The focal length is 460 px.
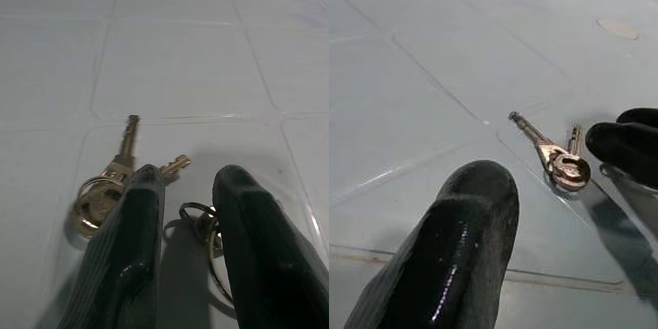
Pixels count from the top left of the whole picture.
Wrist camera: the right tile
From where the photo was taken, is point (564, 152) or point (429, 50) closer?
point (564, 152)

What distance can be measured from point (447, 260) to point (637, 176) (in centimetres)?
18.0

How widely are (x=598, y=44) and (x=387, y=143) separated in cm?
27.2

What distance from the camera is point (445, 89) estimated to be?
0.285m

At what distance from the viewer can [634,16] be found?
1.828 feet

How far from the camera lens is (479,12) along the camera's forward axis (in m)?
0.410

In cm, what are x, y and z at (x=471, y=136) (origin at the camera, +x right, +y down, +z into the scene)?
(-1.1, -1.5, 25.1)

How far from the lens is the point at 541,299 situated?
17.5 centimetres

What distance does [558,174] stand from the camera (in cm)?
23.7

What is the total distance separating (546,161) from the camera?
244mm

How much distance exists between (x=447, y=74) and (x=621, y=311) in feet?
0.613

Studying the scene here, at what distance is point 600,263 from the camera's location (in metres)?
0.198

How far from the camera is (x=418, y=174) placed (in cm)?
21.7

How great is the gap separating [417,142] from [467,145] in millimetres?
25

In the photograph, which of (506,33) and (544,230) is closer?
(544,230)

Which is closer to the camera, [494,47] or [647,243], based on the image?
[647,243]

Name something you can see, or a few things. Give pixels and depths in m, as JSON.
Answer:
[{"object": "keys", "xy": [558, 158], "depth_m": 0.246}]

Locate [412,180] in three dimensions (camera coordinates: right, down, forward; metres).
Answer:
(-0.035, 0.007, 0.211)
